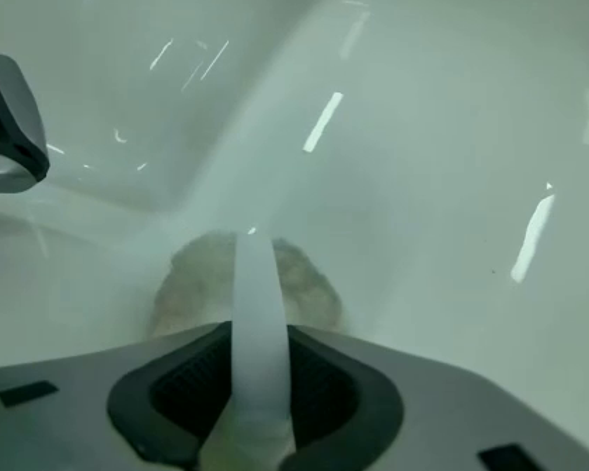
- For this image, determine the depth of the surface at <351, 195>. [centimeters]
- 17.8 cm
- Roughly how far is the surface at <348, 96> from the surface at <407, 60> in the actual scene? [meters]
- 0.078 m
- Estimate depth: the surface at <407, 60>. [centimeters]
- 17.2 cm
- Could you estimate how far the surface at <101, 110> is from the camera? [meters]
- 0.195 m
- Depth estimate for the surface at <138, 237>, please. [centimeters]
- 24.1 cm
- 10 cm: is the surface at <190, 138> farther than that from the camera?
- Yes
